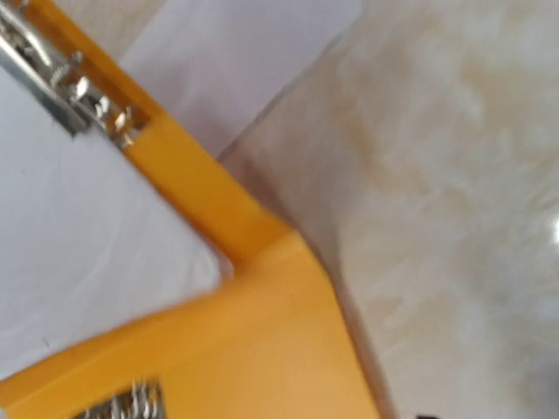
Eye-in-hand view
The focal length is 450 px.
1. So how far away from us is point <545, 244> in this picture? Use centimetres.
12.8 centimetres
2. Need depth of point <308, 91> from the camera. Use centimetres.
19.9 centimetres
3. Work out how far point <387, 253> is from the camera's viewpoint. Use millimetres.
161 millimetres
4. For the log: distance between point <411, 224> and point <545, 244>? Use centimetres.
4.7 centimetres
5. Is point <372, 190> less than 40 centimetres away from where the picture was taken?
yes
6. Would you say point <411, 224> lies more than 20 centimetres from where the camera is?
no
